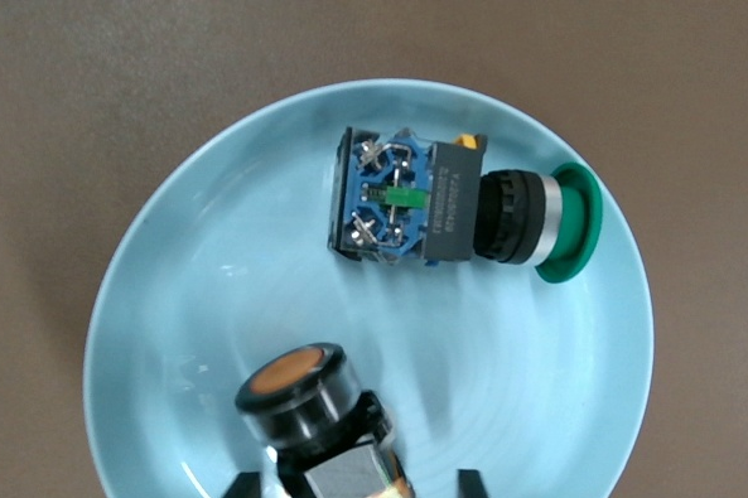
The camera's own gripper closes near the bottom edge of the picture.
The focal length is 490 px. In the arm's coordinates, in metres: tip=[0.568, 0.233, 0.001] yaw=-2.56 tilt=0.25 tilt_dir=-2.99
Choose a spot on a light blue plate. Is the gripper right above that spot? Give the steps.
Light blue plate: pixel (508, 375)
Going straight down, the gripper lands at: (360, 492)
Gap right in the image ≈ 0.061 m
Gap up in the image ≈ 0.031 m
Image right, in the arm's axes = (cos(yaw), sin(yaw)) = (cos(-2.56), sin(-2.56)) = (-0.836, -0.549)
Image up, in the arm's axes = (-sin(yaw), cos(yaw)) = (0.549, -0.836)
Move = gap right × image right + gap up × image up = 0.061 × (-0.836, -0.549) + 0.031 × (0.549, -0.836) = (-0.034, -0.059) m
Goal = tip + move = (0.568, 0.233) + (-0.034, -0.059) = (0.534, 0.174) m
Distance to move = √((-0.034)² + (-0.059)²) = 0.068 m
Lined up (within 0.02 m)? 0.068 ≥ 0.02, so no
